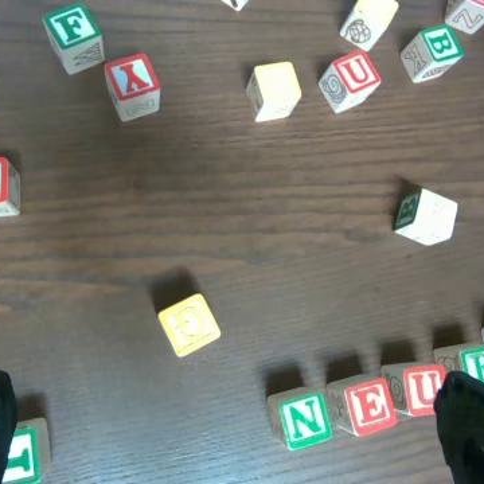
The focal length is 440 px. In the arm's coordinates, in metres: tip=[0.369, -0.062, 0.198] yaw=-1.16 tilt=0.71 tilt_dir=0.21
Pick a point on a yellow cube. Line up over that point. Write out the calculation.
Yellow cube: at (274, 93)
Spot straight below the gripper: (165, 364)
Error right in the picture ≈ 0.068 m
Error up in the picture ≈ 0.189 m
Picture right, in the arm's axes = (cos(yaw), sin(yaw)) = (cos(-1.16), sin(-1.16)) = (0.399, -0.917)
Picture up, in the arm's axes = (-sin(yaw), cos(yaw)) = (0.917, 0.399)
Move = error right × picture right + error up × picture up = 0.068 × (0.399, -0.917) + 0.189 × (0.917, 0.399) = (0.200, 0.013) m
Goal = tip + move = (0.369, -0.062) + (0.200, 0.013) = (0.569, -0.049) m
Length of the move = √(0.200² + 0.013²) = 0.200 m
Lined up already (within 0.02 m)? 0.200 ≥ 0.02, so no
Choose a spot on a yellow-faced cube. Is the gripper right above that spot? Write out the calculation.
Yellow-faced cube: at (190, 327)
Spot straight below the gripper: (165, 364)
Error right in the picture ≈ 0.013 m
Error up in the picture ≈ 0.024 m
Picture right, in the arm's axes = (cos(yaw), sin(yaw)) = (cos(-1.16), sin(-1.16)) = (0.399, -0.917)
Picture up, in the arm's axes = (-sin(yaw), cos(yaw)) = (0.917, 0.399)
Move = error right × picture right + error up × picture up = 0.013 × (0.399, -0.917) + 0.024 × (0.917, 0.399) = (0.027, -0.002) m
Goal = tip + move = (0.369, -0.062) + (0.027, -0.002) = (0.396, -0.064) m
Length of the move = √(0.027² + (-0.002)²) = 0.027 m
Lined up (within 0.02 m)? 0.027 ≥ 0.02, so no
